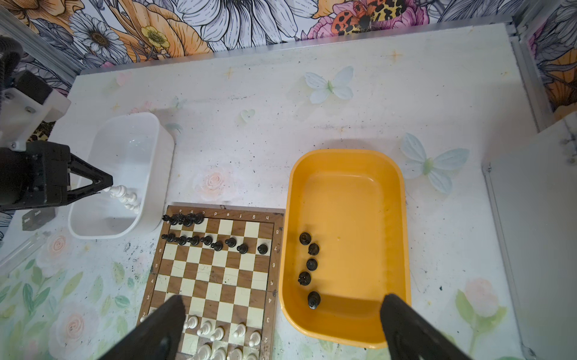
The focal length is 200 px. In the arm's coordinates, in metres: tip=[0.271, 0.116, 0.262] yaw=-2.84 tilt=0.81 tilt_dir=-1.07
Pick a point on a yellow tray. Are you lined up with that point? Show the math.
Yellow tray: pixel (403, 218)
Where the gripper would land if lowered straight down: (312, 273)
Gap right in the image ≈ 0.127 m
Gap up in the image ≈ 0.067 m
Image right, in the arm's axes = (cos(yaw), sin(yaw)) = (cos(-2.84), sin(-2.84)) = (-0.955, -0.297)
Image up, in the arm's axes = (-sin(yaw), cos(yaw)) = (0.297, -0.955)
Move = gap right × image right + gap up × image up = 0.127 × (-0.955, -0.297) + 0.067 × (0.297, -0.955) = (-0.101, -0.102) m
Goal = tip + move = (0.271, 0.116) + (-0.101, -0.102) = (0.170, 0.014) m
Length of the move = √((-0.101)² + (-0.102)²) = 0.144 m
Lined up (within 0.02 m)? 0.144 ≥ 0.02, so no
